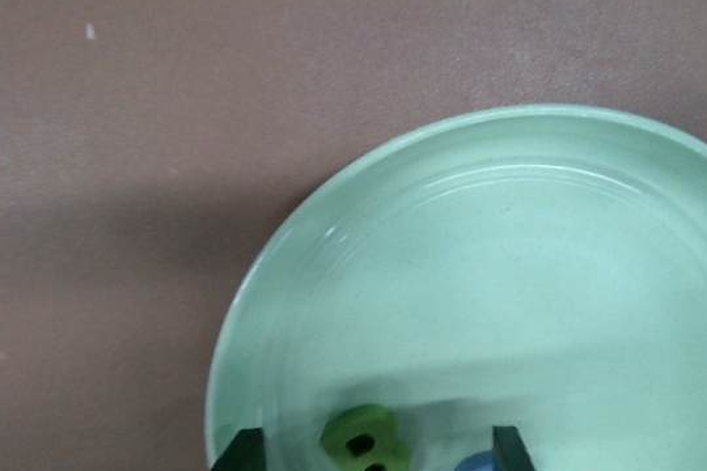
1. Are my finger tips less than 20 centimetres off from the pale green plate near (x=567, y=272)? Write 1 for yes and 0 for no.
1
